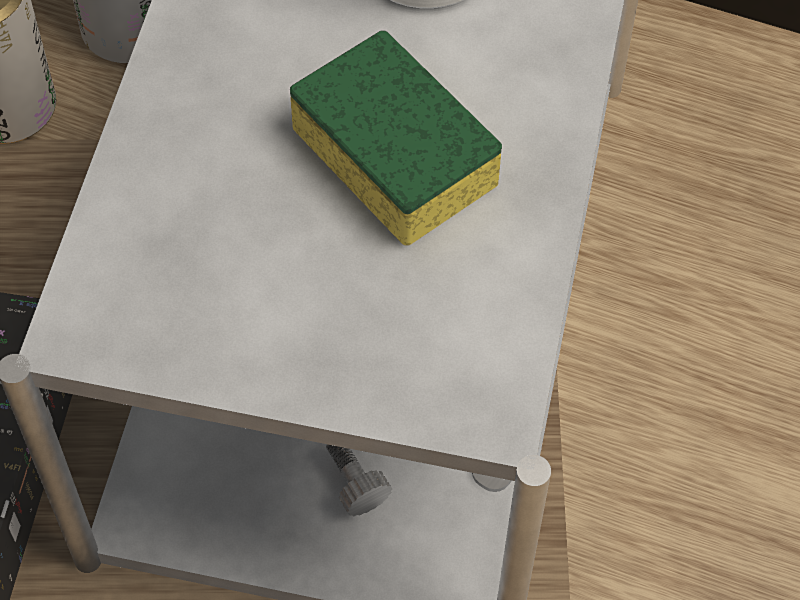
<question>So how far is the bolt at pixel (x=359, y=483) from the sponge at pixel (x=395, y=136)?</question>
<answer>From the bolt at pixel (x=359, y=483) to the sponge at pixel (x=395, y=136) it is 23.4 centimetres.</answer>
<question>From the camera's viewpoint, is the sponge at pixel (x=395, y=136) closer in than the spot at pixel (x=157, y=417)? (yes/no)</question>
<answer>yes</answer>
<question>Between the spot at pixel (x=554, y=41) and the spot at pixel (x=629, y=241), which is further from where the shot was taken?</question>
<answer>Of the pair the spot at pixel (x=629, y=241) and the spot at pixel (x=554, y=41), the one farther out is the spot at pixel (x=629, y=241).</answer>
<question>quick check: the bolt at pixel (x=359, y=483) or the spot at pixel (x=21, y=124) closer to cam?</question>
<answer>In the comparison between the bolt at pixel (x=359, y=483) and the spot at pixel (x=21, y=124), the closer to the camera is the bolt at pixel (x=359, y=483).</answer>
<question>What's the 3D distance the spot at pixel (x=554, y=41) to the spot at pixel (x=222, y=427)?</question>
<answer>distance from the spot at pixel (x=554, y=41) to the spot at pixel (x=222, y=427) is roughly 30.4 centimetres</answer>
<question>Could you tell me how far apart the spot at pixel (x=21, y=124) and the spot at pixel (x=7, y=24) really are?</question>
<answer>The spot at pixel (x=21, y=124) and the spot at pixel (x=7, y=24) are 9.3 centimetres apart.</answer>
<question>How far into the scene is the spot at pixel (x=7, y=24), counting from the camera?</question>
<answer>The distance between the lens and the spot at pixel (x=7, y=24) is 104.0 centimetres.</answer>
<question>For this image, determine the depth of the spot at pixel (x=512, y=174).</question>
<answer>Measured from the camera, the spot at pixel (x=512, y=174) is 84.4 centimetres away.</answer>
